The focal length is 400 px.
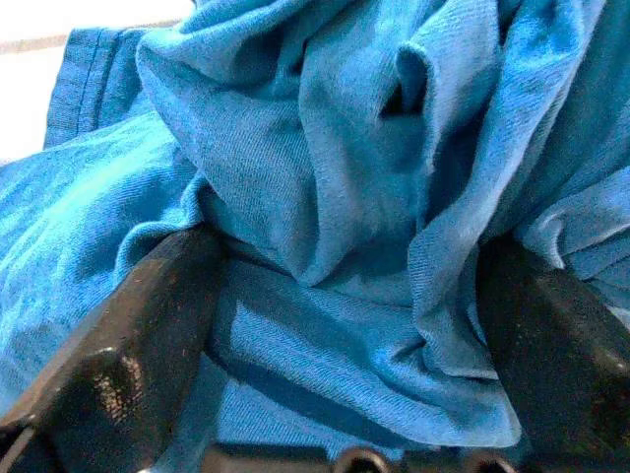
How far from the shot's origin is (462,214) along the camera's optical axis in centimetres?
7.7

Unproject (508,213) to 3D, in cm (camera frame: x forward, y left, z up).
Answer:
(8.5, -4.1, 0.4)

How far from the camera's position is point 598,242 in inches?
3.30

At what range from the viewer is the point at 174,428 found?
0.215 feet

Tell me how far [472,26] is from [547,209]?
0.040m

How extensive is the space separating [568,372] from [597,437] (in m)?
0.012

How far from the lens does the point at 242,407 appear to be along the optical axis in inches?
3.45

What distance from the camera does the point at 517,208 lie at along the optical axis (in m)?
0.084

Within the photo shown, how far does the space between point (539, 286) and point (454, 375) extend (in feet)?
0.108

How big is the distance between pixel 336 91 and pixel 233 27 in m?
0.023

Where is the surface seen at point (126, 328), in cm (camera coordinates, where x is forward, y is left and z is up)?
(6.8, 3.2, -1.6)

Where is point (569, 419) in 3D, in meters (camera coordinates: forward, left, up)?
(0.070, -0.045, -0.033)

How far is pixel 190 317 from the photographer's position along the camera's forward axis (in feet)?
0.260

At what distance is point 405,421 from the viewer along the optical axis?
0.084 metres

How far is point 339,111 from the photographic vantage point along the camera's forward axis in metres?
0.072

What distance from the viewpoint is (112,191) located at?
95 mm

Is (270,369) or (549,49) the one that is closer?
(549,49)

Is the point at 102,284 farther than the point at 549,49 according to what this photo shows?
Yes

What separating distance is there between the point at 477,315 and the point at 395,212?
0.029 m
